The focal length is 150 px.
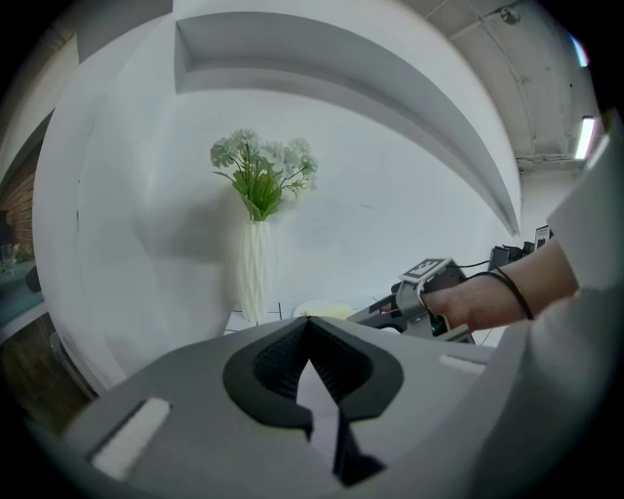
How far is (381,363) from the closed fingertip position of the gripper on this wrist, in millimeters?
64

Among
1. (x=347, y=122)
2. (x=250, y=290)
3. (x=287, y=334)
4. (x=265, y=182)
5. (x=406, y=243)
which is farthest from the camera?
(x=406, y=243)

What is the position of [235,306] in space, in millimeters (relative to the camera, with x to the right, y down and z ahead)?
(-187, 146, 322)

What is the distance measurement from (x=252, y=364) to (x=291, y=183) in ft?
0.955

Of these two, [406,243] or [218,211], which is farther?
[406,243]

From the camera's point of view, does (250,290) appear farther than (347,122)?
No

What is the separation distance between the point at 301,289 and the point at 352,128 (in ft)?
1.566

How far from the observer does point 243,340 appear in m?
0.070

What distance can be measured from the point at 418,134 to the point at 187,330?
102.6 centimetres

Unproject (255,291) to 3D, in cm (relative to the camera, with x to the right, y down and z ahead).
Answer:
(-10.8, 8.6, 26.6)

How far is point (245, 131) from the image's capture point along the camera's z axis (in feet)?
0.547

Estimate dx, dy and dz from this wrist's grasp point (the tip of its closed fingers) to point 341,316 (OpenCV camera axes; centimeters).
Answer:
(5.7, 9.8, 19.0)

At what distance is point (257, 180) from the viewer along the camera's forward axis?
0.719 feet

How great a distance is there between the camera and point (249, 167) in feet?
0.659

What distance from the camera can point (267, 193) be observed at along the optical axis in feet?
0.776

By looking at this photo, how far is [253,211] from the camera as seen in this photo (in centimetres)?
24.2

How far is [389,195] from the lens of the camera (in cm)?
41.3

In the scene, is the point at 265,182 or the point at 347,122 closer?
the point at 265,182

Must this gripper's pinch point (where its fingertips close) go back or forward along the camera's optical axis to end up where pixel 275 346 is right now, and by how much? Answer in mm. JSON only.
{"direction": "back", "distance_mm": 42}

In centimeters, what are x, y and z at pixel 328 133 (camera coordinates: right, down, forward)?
(4.2, -29.9, 32.6)

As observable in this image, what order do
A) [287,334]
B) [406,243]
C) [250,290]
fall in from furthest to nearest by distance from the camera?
1. [406,243]
2. [250,290]
3. [287,334]

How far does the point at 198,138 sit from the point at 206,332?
506 mm

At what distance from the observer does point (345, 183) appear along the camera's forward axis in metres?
0.368

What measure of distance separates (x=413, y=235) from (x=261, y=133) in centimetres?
57.3

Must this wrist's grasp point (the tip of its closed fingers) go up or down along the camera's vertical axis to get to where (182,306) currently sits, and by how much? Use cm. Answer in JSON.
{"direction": "down", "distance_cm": 10.6}

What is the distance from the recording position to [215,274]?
1.042 feet

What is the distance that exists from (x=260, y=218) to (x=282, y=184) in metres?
0.077
